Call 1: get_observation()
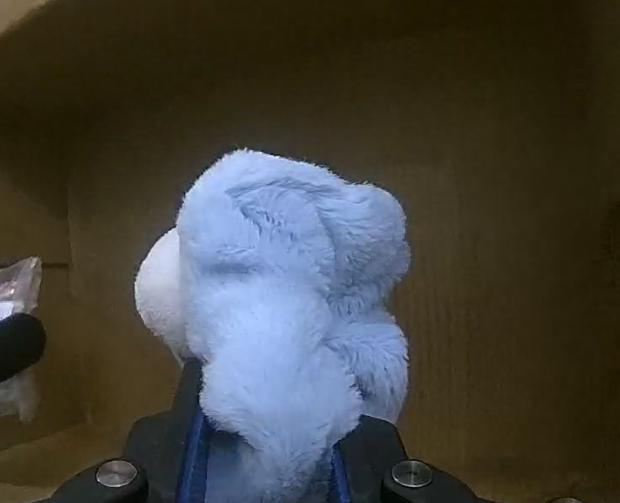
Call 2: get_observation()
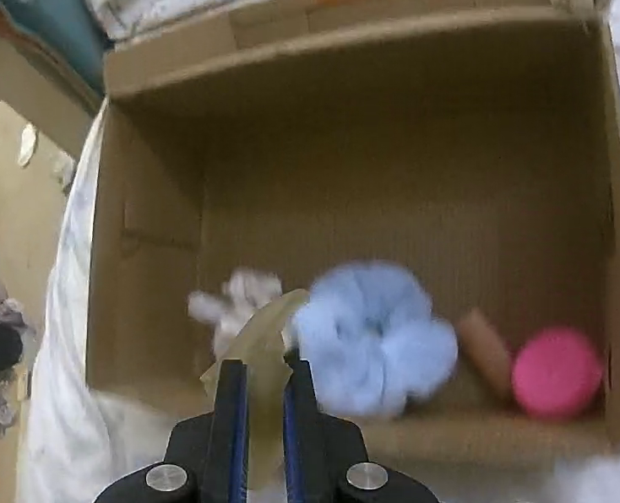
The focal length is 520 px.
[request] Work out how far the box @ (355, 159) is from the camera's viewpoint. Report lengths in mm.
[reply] About 335 mm from the camera.
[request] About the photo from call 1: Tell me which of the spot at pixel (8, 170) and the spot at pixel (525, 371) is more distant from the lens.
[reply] The spot at pixel (8, 170) is more distant.
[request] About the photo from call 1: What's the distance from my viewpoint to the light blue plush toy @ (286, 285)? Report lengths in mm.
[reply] The camera is 110 mm from the light blue plush toy @ (286, 285).
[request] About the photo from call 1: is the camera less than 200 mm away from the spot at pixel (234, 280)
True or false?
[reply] true
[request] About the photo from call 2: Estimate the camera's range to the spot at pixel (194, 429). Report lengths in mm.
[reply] Looks like 96 mm.
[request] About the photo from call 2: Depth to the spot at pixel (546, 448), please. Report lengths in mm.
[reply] Its depth is about 186 mm.
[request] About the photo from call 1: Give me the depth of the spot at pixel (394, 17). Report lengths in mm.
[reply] 182 mm or so.
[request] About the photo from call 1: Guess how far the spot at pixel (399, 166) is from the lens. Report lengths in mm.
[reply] Roughly 200 mm.
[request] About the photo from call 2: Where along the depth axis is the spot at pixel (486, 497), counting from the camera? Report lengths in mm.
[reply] Around 251 mm.
